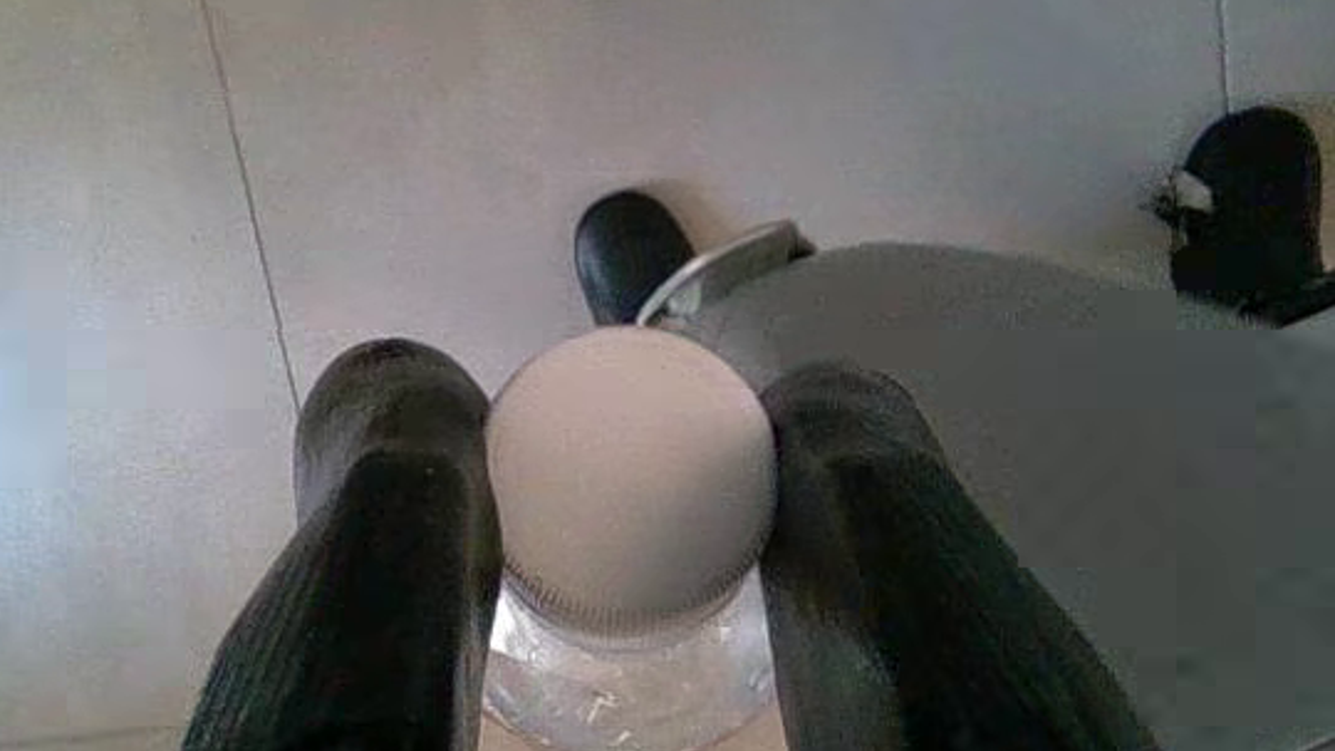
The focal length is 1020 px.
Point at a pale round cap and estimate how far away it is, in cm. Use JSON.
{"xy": [627, 442], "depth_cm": 9.1}
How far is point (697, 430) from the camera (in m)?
0.091
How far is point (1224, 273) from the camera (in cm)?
58.5
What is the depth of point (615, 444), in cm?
9.1
